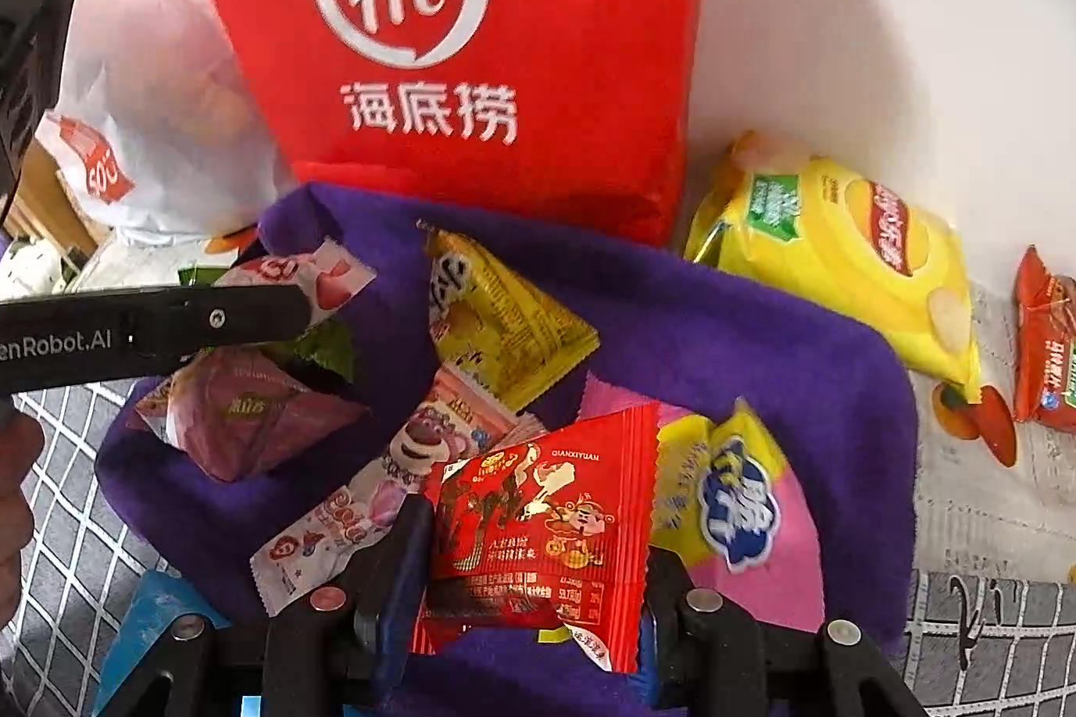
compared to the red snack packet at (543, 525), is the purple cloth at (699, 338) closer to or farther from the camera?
farther
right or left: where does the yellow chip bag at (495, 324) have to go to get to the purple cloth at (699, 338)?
right
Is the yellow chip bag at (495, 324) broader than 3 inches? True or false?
false
